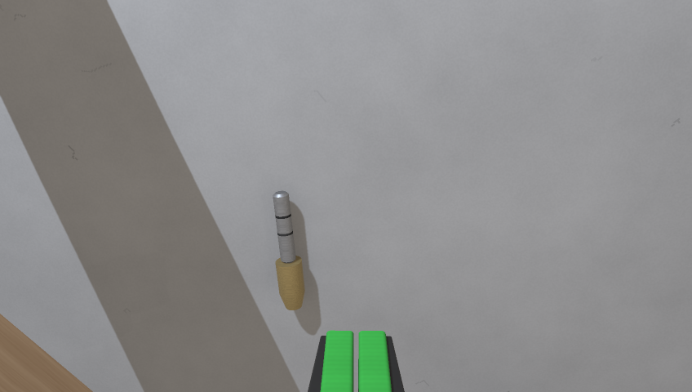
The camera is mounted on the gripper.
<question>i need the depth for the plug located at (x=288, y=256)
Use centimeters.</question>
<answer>19.3</answer>
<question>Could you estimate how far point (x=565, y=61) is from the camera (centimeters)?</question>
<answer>17.1</answer>
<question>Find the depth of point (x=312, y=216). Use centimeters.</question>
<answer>19.6</answer>
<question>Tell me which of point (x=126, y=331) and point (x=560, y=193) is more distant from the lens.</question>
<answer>point (x=126, y=331)</answer>
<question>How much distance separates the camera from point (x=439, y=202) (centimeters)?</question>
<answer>19.1</answer>
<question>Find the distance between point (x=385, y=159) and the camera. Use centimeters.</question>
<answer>18.6</answer>
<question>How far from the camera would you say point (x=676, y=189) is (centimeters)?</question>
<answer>18.3</answer>
